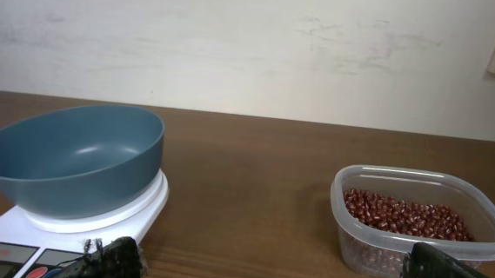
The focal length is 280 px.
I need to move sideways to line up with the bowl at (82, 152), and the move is 25.4cm left.
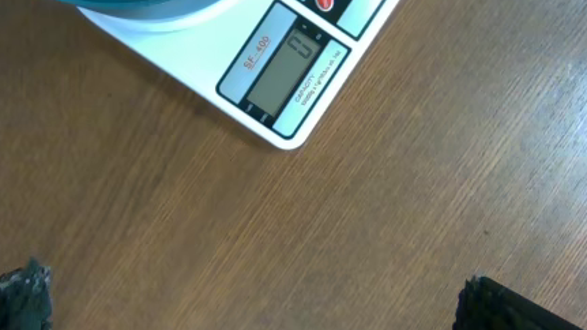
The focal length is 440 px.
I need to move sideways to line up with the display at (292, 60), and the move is 1.9cm right.
